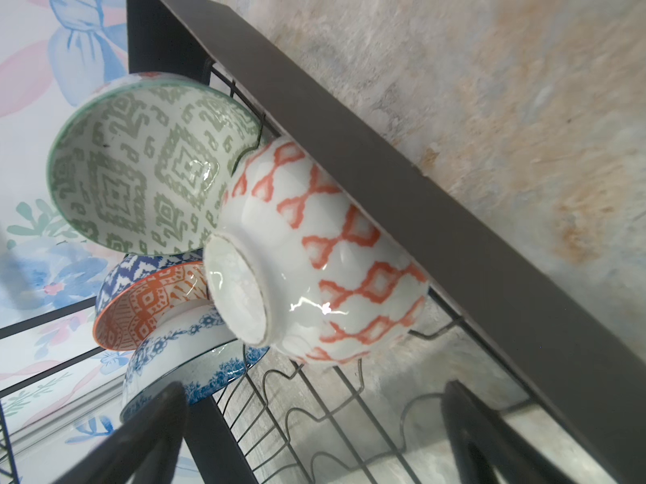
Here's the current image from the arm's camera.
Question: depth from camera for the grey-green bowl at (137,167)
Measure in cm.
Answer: Estimated at 17.1 centimetres.

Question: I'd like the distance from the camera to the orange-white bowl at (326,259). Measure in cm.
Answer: Maybe 9.4 centimetres.

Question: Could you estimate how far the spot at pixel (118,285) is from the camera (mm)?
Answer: I'd estimate 193 millimetres.

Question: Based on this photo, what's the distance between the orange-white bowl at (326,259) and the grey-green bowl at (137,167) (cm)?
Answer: 15.2 centimetres

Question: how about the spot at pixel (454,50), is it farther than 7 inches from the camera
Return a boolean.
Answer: false

